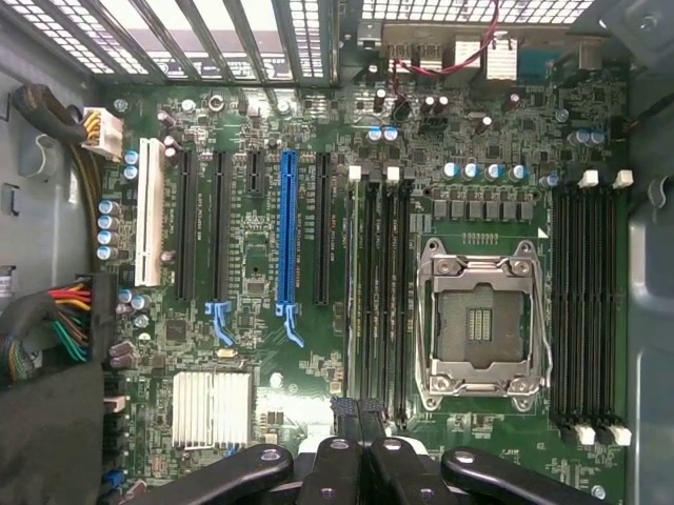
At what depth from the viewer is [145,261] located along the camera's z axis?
9.42 inches

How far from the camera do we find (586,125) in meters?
0.256

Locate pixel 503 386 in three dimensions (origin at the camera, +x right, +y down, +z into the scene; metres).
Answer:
(0.101, 0.078, 0.247)

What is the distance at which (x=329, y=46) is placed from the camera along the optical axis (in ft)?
0.690

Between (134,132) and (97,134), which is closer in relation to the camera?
(97,134)

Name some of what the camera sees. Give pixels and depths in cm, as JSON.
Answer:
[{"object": "motherboard", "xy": [258, 305], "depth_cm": 25.3}]

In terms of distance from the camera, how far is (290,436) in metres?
0.251

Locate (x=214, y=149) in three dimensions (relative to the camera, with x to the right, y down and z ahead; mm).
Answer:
(-75, -66, 255)

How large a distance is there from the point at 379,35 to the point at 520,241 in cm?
14.7

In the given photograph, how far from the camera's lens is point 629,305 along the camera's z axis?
25.3 centimetres

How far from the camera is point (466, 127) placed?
0.256m

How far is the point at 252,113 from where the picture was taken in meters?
0.255

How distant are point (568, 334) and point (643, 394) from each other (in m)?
0.053

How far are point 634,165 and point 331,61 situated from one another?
195 mm

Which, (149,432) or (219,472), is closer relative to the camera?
(219,472)

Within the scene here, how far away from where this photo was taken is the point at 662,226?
233mm

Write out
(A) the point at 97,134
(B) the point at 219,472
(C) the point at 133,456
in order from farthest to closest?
(C) the point at 133,456, (A) the point at 97,134, (B) the point at 219,472

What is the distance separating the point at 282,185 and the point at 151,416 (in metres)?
0.162
